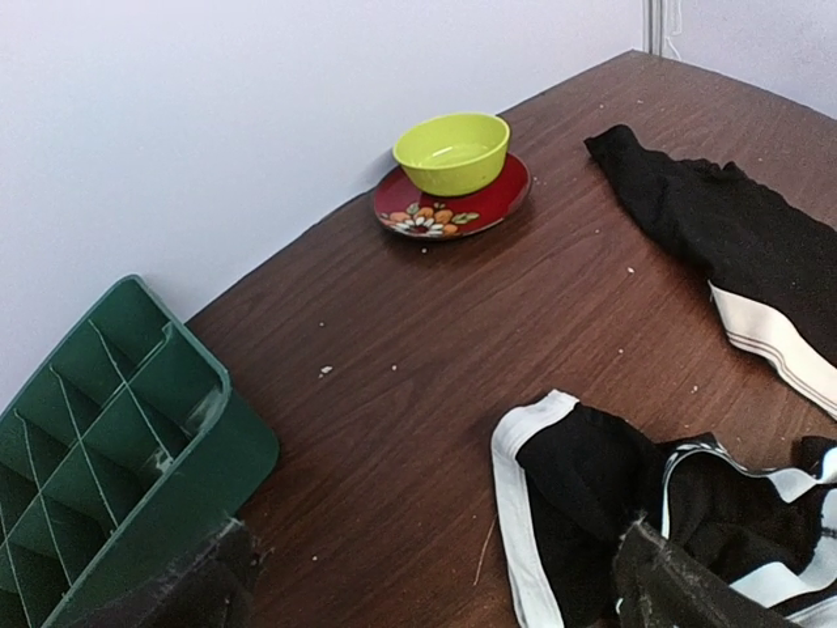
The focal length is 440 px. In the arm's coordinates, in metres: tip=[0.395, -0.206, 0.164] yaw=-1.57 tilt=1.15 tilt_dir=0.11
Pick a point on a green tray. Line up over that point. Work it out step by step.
Green tray: pixel (135, 450)
Going straight down, the gripper lands at: (497, 604)
Gap right in the picture ~ -0.276 m
Gap up in the picture ~ 0.092 m
Picture right, in the arm's axes = (cos(yaw), sin(yaw)) = (cos(-1.57), sin(-1.57)) = (0.001, -1.000)
Picture up, in the arm's axes = (-sin(yaw), cos(yaw)) = (1.000, 0.001)
Move = gap right * picture right + gap up * picture up = -0.276 * (0.001, -1.000) + 0.092 * (1.000, 0.001) = (0.092, 0.276) m
Goal = tip + move = (0.395, -0.206) + (0.092, 0.276) = (0.487, 0.070) m
Length of the move = sqrt(0.092**2 + 0.276**2) = 0.291 m
Already lined up (within 0.02 m)? 0.291 >= 0.02, so no
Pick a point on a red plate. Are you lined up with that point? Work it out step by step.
Red plate: pixel (411, 212)
Going straight down, the gripper lands at: (497, 604)
Gap right in the picture ~ -0.054 m
Gap up in the picture ~ 0.335 m
Picture right, in the arm's axes = (cos(yaw), sin(yaw)) = (cos(-1.57), sin(-1.57)) = (0.001, -1.000)
Picture up, in the arm's axes = (-sin(yaw), cos(yaw)) = (1.000, 0.001)
Move = gap right * picture right + gap up * picture up = -0.054 * (0.001, -1.000) + 0.335 * (1.000, 0.001) = (0.335, 0.054) m
Goal = tip + move = (0.395, -0.206) + (0.335, 0.054) = (0.730, -0.152) m
Length of the move = sqrt(0.335**2 + 0.054**2) = 0.339 m
Lined up (within 0.02 m)? 0.339 >= 0.02, so no
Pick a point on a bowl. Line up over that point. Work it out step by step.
Bowl: pixel (434, 153)
Going straight down, the gripper lands at: (497, 604)
Gap right in the picture ~ -0.025 m
Gap up in the picture ~ 0.404 m
Picture right, in the arm's axes = (cos(yaw), sin(yaw)) = (cos(-1.57), sin(-1.57)) = (0.001, -1.000)
Picture up, in the arm's axes = (-sin(yaw), cos(yaw)) = (1.000, 0.001)
Move = gap right * picture right + gap up * picture up = -0.025 * (0.001, -1.000) + 0.404 * (1.000, 0.001) = (0.404, 0.025) m
Goal = tip + move = (0.395, -0.206) + (0.404, 0.025) = (0.799, -0.181) m
Length of the move = sqrt(0.404**2 + 0.025**2) = 0.405 m
Already lined up (within 0.02 m)? 0.405 >= 0.02, so no
